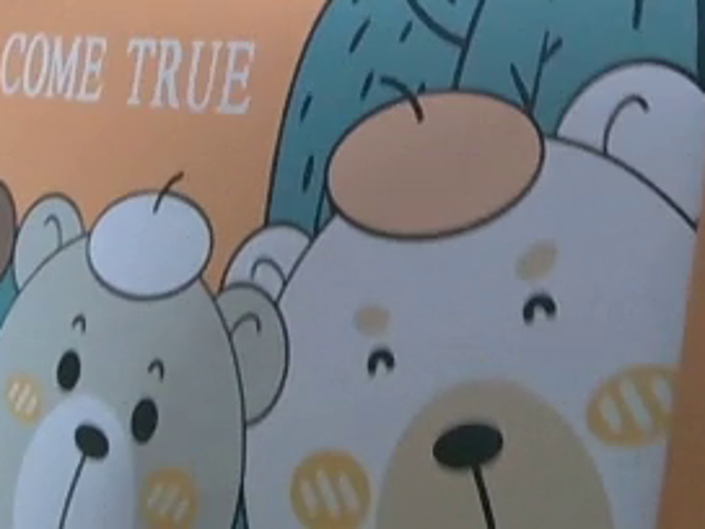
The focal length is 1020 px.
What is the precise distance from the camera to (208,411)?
103 mm

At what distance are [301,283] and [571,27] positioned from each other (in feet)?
0.113

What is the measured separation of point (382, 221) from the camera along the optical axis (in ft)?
0.298

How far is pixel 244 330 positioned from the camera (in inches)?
3.96

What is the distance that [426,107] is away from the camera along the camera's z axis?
89 mm

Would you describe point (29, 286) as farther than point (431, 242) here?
Yes

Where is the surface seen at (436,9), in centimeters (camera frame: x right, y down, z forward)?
(0.7, -2.3, 8.9)

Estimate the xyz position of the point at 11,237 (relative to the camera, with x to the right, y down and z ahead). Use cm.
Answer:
(-4.0, -0.4, 12.6)

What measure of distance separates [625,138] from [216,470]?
51 millimetres

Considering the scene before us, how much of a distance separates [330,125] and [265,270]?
0.050 feet

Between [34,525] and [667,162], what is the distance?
0.080 m

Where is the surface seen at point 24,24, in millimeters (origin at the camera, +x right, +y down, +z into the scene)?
(-40, -30, 129)

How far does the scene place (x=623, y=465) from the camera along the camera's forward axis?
0.248 feet

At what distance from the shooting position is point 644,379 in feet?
0.246

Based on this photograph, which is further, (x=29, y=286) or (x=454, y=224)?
(x=29, y=286)

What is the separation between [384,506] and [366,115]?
3.4cm

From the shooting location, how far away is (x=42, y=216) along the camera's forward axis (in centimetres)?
12.3

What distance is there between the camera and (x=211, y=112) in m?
0.106

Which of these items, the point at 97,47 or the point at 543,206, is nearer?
the point at 543,206

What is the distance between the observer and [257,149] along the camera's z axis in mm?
101
